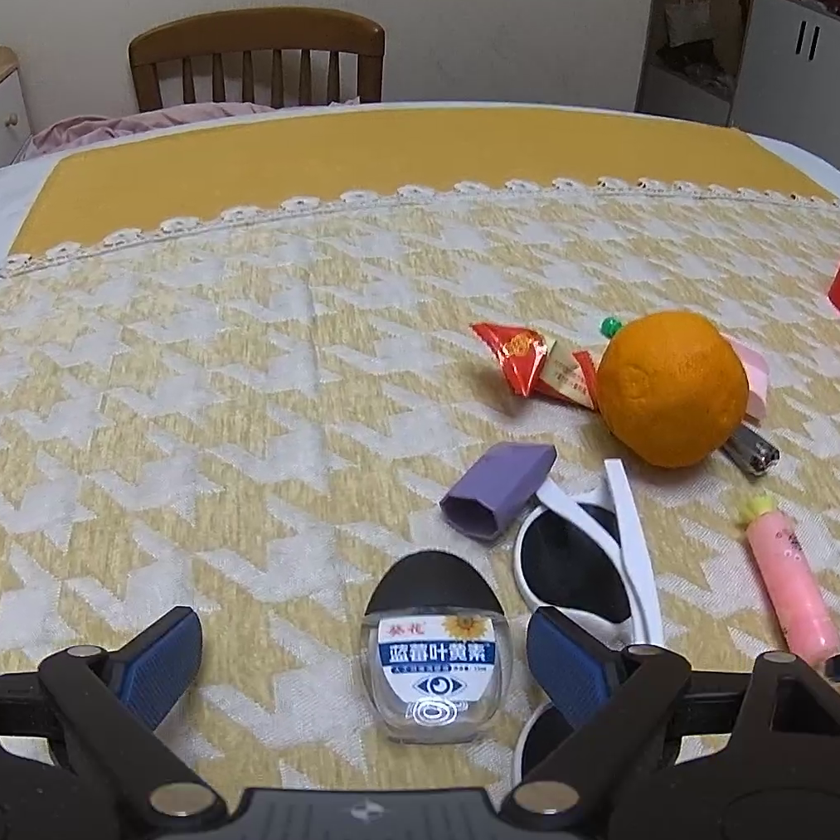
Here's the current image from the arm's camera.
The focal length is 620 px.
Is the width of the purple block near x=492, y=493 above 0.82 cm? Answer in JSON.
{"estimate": true}
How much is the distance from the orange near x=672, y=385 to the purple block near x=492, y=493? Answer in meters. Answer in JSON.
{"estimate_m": 0.067}
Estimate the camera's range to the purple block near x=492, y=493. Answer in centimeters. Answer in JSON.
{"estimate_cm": 17.8}
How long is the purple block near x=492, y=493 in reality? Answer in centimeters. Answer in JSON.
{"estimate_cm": 3.7}
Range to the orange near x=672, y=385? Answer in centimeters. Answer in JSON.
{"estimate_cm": 17.4}
